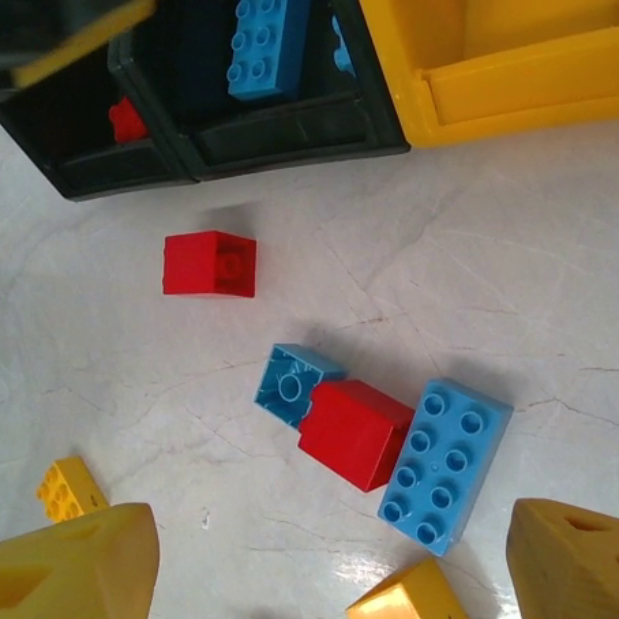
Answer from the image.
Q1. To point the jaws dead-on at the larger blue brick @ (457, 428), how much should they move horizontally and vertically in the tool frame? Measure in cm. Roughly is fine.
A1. right by 5 cm, then down by 5 cm

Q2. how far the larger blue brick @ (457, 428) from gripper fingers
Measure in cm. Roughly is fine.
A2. 13 cm

